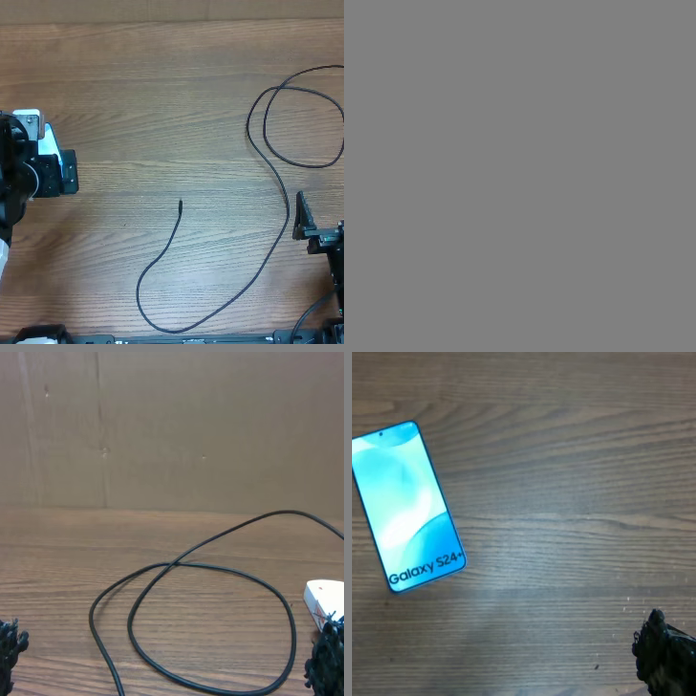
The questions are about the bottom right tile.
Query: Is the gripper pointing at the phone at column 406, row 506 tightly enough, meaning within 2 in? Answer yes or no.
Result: No
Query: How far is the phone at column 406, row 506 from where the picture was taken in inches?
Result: 11.5 in
